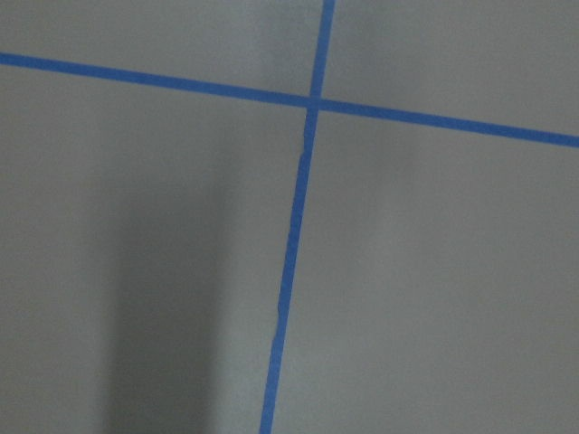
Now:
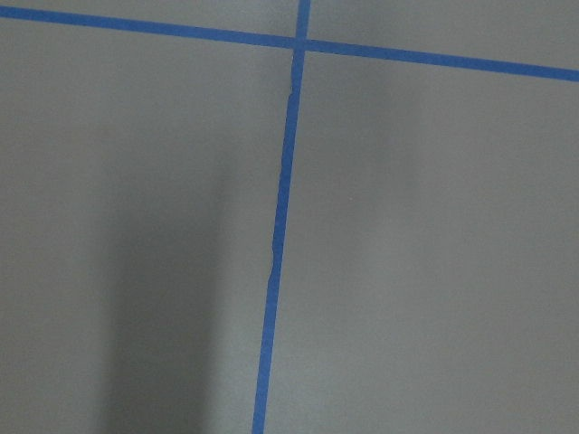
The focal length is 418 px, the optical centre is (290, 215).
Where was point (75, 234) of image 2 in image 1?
[76, 293]
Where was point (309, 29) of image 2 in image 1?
[324, 89]
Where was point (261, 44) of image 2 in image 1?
[273, 102]
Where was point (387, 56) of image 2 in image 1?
[402, 119]
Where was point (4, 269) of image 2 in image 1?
[1, 327]
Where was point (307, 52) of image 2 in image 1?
[321, 112]
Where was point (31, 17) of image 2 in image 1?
[37, 66]
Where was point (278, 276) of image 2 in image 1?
[284, 341]
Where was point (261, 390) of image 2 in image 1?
out of view
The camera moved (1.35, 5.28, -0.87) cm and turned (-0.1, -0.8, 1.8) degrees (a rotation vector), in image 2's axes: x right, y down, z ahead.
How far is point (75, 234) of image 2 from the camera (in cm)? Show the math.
Same point in image 1: (76, 293)
Lens distortion: small
Corrected for the turn = (76, 293) rotated by (0.1, 0.8, -1.8) degrees = (86, 298)
Parallax in y = 298 − 234 = 64 px
Pixels from centre = 298 − 215 = 83 px
Depth = (focal length × move down − pixels from centre × move ahead) / parallax = (418 × 5.28 − 83 × (-0.87)) / 64 = (2207.04 − (-72.21)) / 64 = 2279.25 / 64 = 35.6 cm
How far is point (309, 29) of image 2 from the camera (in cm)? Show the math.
Same point in image 1: (324, 89)
Lens distortion: small
Corrected for the turn = (324, 89) rotated by (0.1, 0.8, -1.8) degrees = (326, 87)
Parallax in y = 87 − 29 = 58 px
Pixels from centre = 87 − 215 = -128 px
Depth = (focal length × move down − pixels from centre × move ahead) / parallax = (418 × 5.28 − (-128) × (-0.87)) / 58 = (2207.04 − 111.36) / 58 = 2095.68 / 58 = 36.1 cm
